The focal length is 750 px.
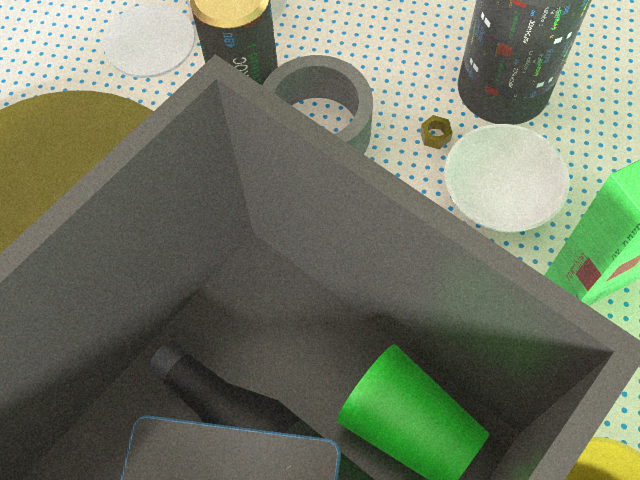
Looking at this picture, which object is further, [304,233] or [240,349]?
[240,349]

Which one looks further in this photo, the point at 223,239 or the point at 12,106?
the point at 12,106

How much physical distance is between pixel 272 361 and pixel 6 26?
1.481ft

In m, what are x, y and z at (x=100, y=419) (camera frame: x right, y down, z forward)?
(-0.172, 0.141, 0.585)

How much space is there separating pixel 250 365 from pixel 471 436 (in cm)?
18.6

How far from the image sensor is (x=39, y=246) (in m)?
0.409

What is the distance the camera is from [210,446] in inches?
20.10

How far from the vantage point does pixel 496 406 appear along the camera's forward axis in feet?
1.846

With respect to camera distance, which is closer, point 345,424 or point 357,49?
point 345,424

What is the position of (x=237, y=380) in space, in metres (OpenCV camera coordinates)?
(-0.066, 0.112, 0.595)

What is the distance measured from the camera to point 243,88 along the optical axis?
45.1 cm

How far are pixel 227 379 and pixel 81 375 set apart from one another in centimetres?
11.3

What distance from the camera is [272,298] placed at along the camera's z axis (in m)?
0.624

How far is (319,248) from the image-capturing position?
56.3cm

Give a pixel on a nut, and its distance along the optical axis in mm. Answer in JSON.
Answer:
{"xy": [439, 125], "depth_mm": 689}

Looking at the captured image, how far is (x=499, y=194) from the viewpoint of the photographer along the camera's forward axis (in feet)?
2.165

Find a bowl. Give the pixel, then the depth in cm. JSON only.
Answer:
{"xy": [506, 178], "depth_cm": 66.7}

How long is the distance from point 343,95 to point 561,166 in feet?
0.676

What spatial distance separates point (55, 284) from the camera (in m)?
0.445
